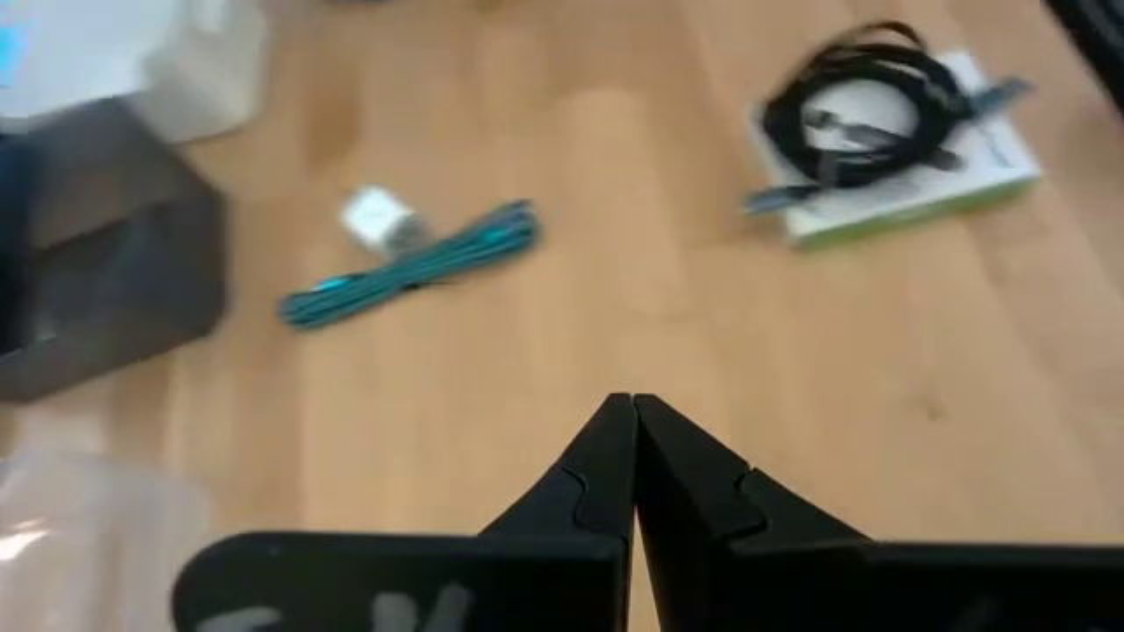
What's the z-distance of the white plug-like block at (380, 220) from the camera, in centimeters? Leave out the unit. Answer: 33.3
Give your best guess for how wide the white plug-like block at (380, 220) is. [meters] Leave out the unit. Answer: 0.033
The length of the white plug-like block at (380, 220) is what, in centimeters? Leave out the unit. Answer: 4.7
